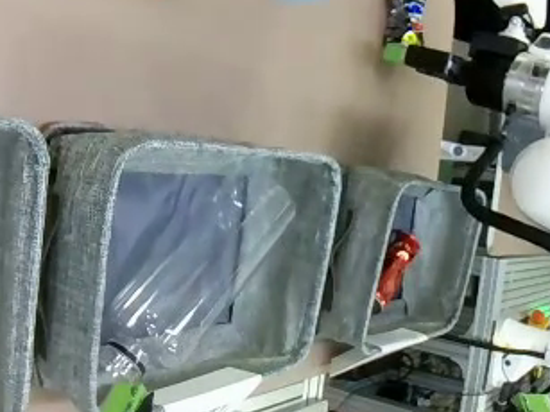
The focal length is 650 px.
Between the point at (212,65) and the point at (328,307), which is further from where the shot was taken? The point at (328,307)
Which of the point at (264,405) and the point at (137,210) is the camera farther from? The point at (264,405)
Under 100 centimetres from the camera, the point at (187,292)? Yes
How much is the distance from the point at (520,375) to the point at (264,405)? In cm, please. 104.6 centimetres
